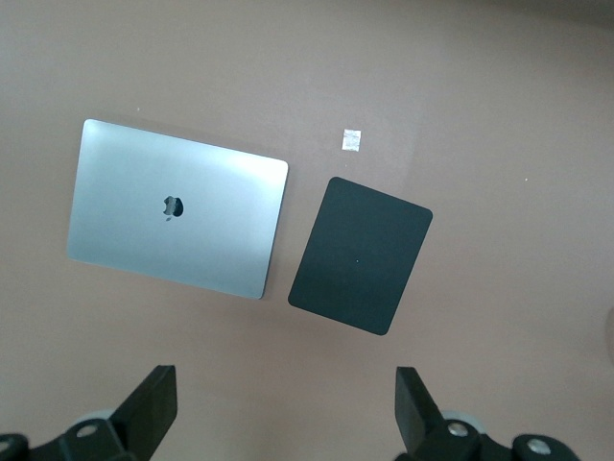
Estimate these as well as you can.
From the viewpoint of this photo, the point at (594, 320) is 57 cm away.
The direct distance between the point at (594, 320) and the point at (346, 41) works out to 56 cm.
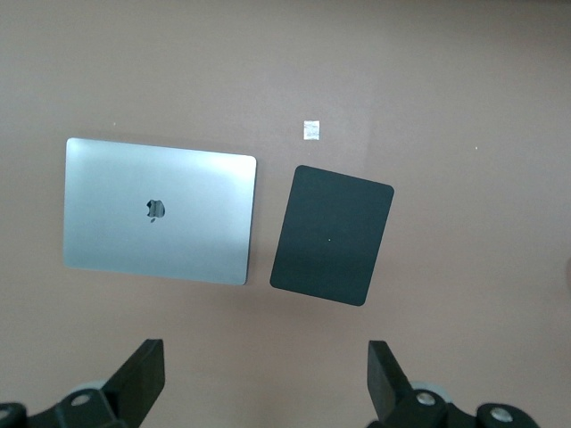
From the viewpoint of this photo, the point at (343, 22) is 53 cm away.
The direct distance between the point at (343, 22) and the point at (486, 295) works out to 50 cm.
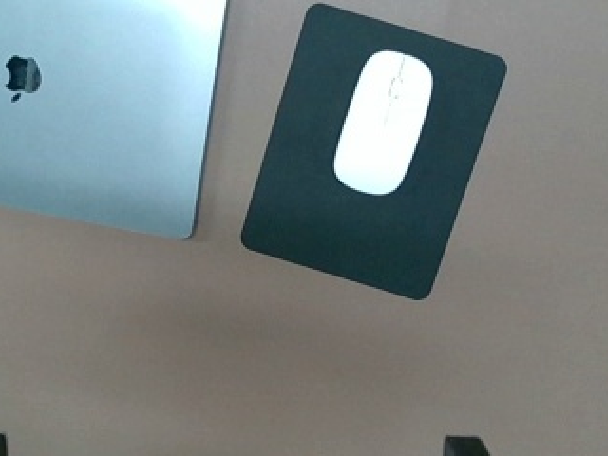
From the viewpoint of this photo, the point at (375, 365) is 63 cm away.
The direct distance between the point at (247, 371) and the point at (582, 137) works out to 33 cm.
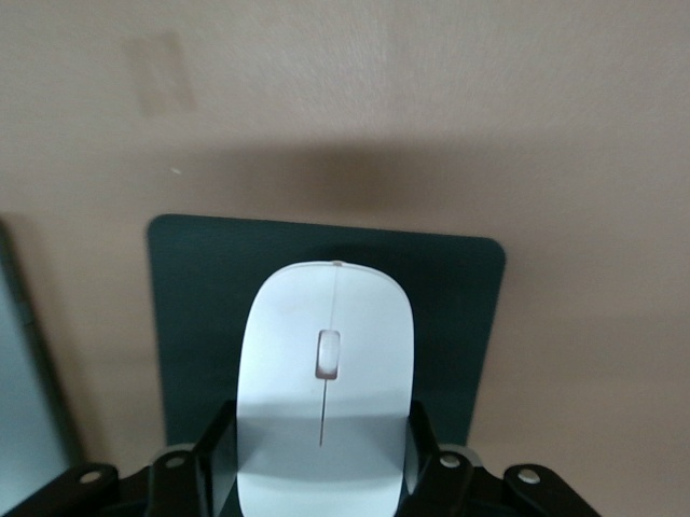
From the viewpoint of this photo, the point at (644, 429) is 22 cm away.
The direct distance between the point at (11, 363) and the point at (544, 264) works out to 25 cm.
